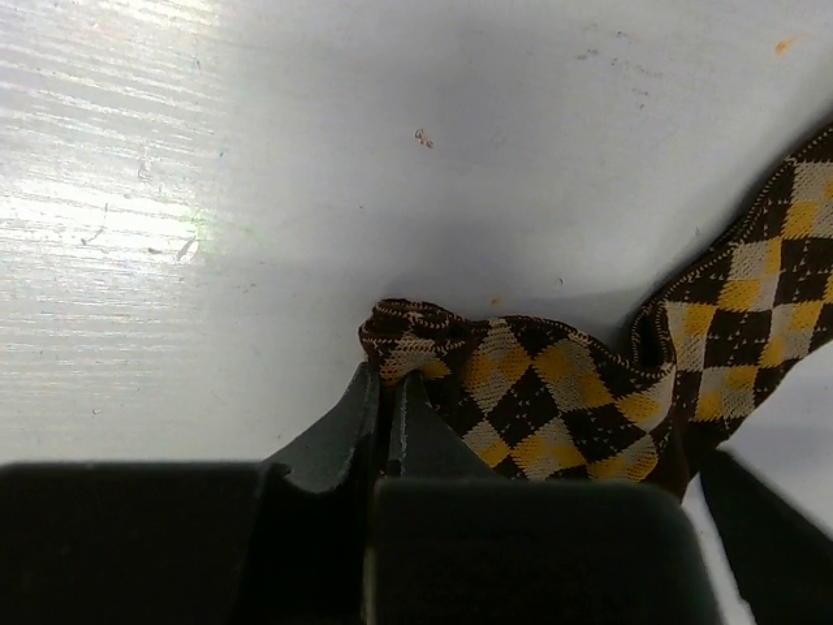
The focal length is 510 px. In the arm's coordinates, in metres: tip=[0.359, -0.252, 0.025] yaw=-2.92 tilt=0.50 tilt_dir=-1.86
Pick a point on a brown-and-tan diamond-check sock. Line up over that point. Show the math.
Brown-and-tan diamond-check sock: pixel (536, 396)
Going straight down, the gripper lands at: (383, 348)
Gap right in the picture ~ 0.052 m
Gap up in the picture ~ -0.021 m
Picture right, in the arm's axes = (cos(yaw), sin(yaw)) = (cos(-2.92), sin(-2.92)) = (-0.976, -0.220)
Picture up, in the arm's axes = (-sin(yaw), cos(yaw)) = (0.220, -0.976)
Move = gap right * picture right + gap up * picture up = 0.052 * (-0.976, -0.220) + (-0.021) * (0.220, -0.976) = (-0.055, 0.009) m
Goal = tip + move = (0.359, -0.252) + (-0.055, 0.009) = (0.304, -0.243) m
Length of the move = sqrt((-0.055)**2 + 0.009**2) = 0.056 m
Lined up before moving (within 0.02 m)? 0.056 >= 0.02, so no
